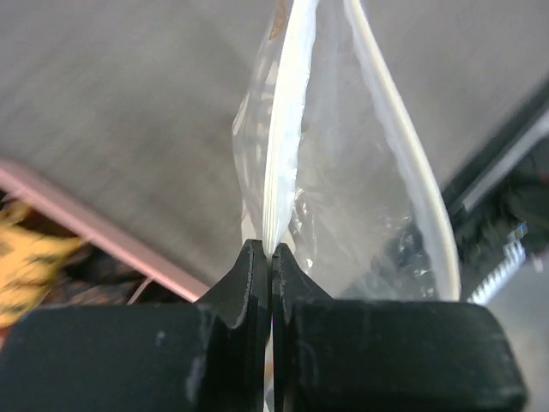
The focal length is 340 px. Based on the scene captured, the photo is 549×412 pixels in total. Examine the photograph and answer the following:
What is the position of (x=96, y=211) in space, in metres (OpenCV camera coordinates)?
(-0.178, 0.004, 0.333)

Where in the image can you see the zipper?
(282, 129)

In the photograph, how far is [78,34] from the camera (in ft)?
1.023

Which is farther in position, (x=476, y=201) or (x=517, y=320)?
(x=517, y=320)

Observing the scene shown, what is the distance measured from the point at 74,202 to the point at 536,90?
569mm

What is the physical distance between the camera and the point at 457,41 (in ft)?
1.325

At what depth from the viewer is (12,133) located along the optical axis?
30.8 cm

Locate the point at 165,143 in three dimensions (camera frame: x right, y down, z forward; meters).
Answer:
(-0.111, -0.065, 0.341)

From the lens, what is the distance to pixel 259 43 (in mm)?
351

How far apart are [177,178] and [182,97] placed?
3.25 inches

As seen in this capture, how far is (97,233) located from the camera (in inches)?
10.30

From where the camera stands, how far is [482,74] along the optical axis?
41.7 cm

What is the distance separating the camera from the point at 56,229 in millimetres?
253

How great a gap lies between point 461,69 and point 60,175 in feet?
1.526

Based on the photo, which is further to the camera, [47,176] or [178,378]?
[47,176]

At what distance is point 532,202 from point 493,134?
0.324 feet

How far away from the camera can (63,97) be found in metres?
0.315
